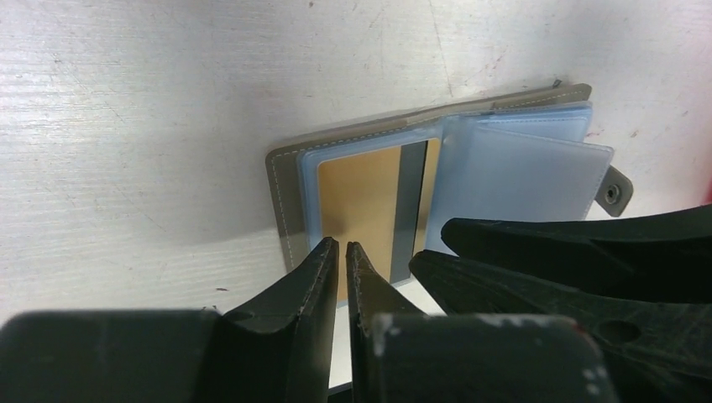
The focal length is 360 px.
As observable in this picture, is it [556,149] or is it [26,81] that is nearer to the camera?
[26,81]

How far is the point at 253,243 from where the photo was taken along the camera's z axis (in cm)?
16.0

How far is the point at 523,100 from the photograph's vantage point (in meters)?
0.17

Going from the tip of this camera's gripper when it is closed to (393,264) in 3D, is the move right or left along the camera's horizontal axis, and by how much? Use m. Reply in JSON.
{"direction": "right", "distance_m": 0.026}

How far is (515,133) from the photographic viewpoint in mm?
157

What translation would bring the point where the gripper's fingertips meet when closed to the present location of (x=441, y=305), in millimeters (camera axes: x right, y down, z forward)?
(43, 26, 8)

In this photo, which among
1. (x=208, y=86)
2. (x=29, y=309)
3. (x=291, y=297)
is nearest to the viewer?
(x=291, y=297)

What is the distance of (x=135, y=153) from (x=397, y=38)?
3.88 inches

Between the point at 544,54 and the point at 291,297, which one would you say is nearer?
the point at 291,297

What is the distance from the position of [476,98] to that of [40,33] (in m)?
0.15

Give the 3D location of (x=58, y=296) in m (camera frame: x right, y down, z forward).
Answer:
(-0.114, 0.035, 0.138)

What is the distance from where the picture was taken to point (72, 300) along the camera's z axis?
0.14 metres

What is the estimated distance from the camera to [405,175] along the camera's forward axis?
0.16 meters

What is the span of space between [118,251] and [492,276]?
0.458 feet

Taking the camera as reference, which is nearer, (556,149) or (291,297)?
(291,297)

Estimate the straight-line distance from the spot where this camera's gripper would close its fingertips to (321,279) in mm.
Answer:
49

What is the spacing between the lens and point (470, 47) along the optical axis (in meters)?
0.14

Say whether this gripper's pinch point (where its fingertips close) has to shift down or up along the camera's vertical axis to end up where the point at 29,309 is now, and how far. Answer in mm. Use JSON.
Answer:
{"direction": "down", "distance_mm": 22}

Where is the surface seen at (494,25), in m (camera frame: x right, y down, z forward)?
(0.056, -0.072, 0.143)

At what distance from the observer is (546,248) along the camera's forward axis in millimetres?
143

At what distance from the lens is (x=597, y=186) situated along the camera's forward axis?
159mm

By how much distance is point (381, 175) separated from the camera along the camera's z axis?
155 mm

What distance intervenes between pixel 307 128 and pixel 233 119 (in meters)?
0.03

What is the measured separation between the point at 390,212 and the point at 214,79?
9.2cm

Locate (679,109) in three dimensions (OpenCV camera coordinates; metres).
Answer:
(0.208, -0.062, 0.229)

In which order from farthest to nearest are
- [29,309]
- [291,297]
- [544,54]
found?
[544,54], [29,309], [291,297]

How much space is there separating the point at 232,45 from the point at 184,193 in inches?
2.20
